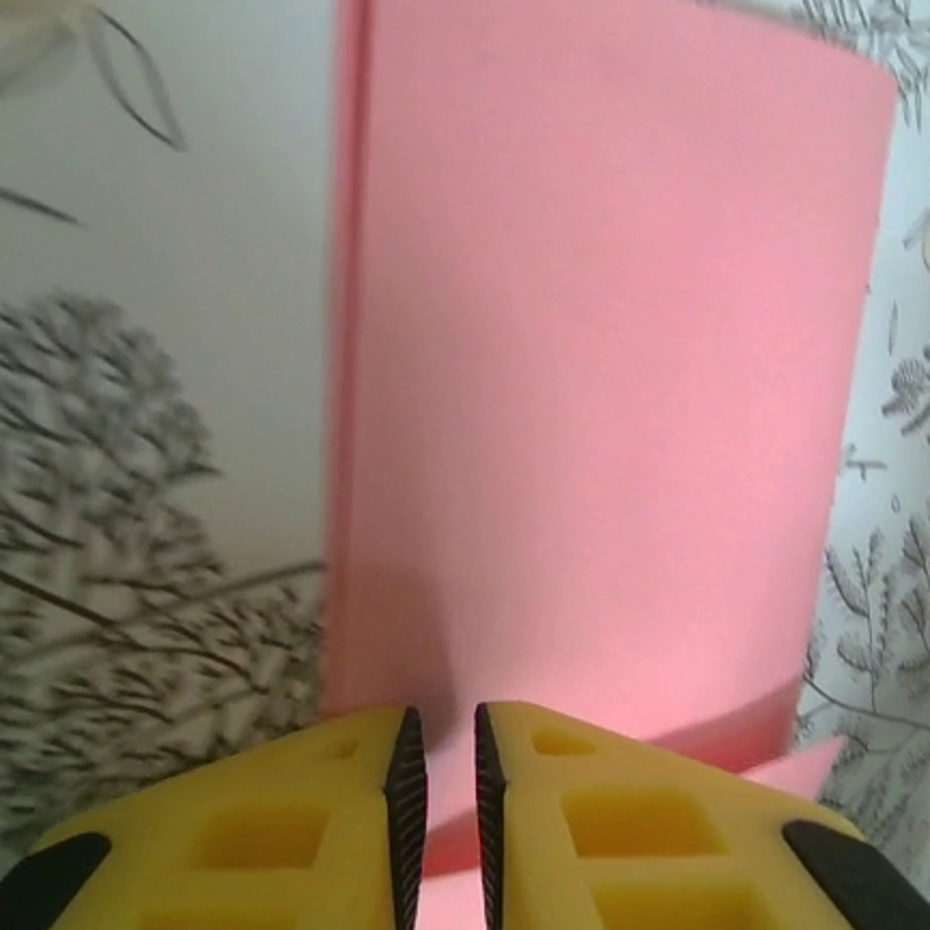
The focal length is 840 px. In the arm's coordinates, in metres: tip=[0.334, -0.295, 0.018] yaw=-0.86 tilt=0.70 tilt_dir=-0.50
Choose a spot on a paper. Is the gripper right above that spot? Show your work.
Paper: at (601, 293)
Going straight down, the gripper lands at: (430, 726)
Error right in the image ≈ 0.025 m
Error up in the image ≈ 0.049 m
Image right, in the arm's axes = (cos(yaw), sin(yaw)) = (cos(-0.86), sin(-0.86)) = (0.652, -0.758)
Image up, in the arm's axes = (-sin(yaw), cos(yaw)) = (0.758, 0.652)
Move = error right * image right + error up * image up = 0.025 * (0.652, -0.758) + 0.049 * (0.758, 0.652) = (0.053, 0.013) m
New position = tip + move = (0.334, -0.295) + (0.053, 0.013) = (0.387, -0.282) m
Distance to move = sqrt(0.053^2 + 0.013^2) = 0.055 m
Lined up (within 0.02 m)? 0.055 >= 0.02, so no
